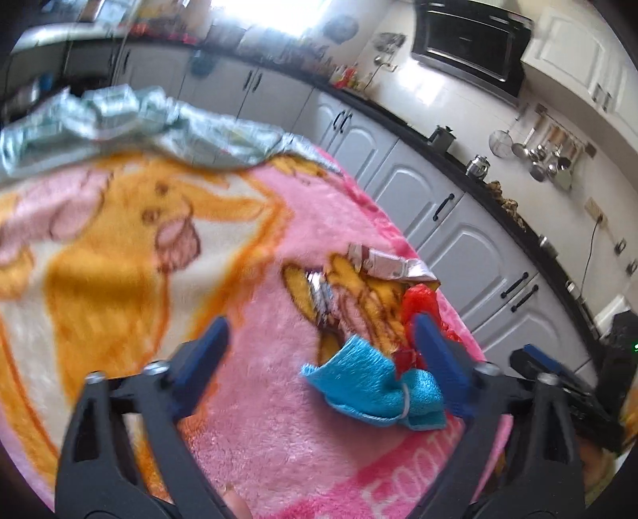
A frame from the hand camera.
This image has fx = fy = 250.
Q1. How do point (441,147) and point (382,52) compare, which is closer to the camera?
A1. It looks like point (441,147) is nearer.

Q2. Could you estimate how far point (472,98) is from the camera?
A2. Somewhere near 1088 mm.

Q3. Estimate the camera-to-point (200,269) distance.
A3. Roughly 200 mm.

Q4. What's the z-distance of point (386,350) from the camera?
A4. Roughly 241 mm.

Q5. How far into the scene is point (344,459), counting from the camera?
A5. The camera is 137 mm from point (344,459).

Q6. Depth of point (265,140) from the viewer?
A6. Estimated at 454 mm.

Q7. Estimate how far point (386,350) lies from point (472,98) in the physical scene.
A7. Straight line: 1640 mm.

